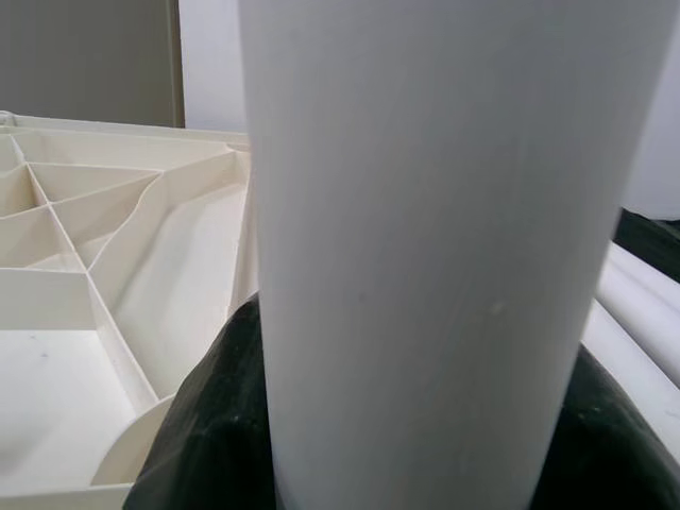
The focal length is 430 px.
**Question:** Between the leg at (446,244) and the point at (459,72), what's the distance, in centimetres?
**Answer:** The distance of the leg at (446,244) from the point at (459,72) is about 1.8 cm.

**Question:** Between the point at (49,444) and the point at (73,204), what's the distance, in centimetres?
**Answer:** The distance of the point at (49,444) from the point at (73,204) is about 17.7 cm.

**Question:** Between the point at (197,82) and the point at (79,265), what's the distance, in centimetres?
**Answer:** The distance of the point at (197,82) from the point at (79,265) is about 37.9 cm.

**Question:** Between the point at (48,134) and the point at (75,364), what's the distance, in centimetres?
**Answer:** The distance of the point at (48,134) from the point at (75,364) is about 27.5 cm.

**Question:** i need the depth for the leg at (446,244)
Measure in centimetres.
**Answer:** From the lens, the leg at (446,244) is about 4.9 cm away.

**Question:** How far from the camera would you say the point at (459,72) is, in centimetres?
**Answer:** The scene depth at the point at (459,72) is 4.3 cm.

